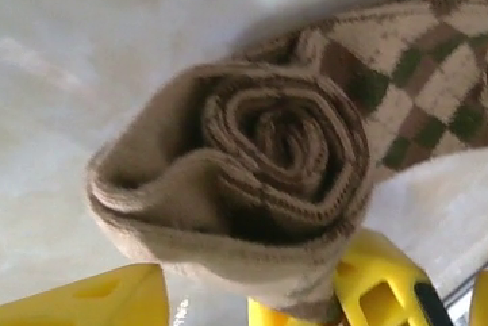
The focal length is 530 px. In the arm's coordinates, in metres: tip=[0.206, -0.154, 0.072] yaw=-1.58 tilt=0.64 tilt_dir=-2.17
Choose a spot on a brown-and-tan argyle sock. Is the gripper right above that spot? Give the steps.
Brown-and-tan argyle sock: at (235, 184)
Where the gripper would land: (269, 215)
Error right in the image ≈ -0.004 m
Error up in the image ≈ 0.007 m
Image right, in the arm's axes = (cos(yaw), sin(yaw)) = (cos(-1.58), sin(-1.58)) = (-0.009, -1.000)
Image up, in the arm's axes = (-sin(yaw), cos(yaw)) = (1.000, -0.009)
Move = error right · image right + error up · image up = -0.004 · (-0.009, -1.000) + 0.007 · (1.000, -0.009) = (0.007, 0.004) m
Goal = tip + move = (0.206, -0.154) + (0.007, 0.004) = (0.213, -0.150) m
Length of the move = √(0.007² + 0.004²) = 0.008 m
Lined up (within 0.02 m)? 0.008 < 0.02, so yes
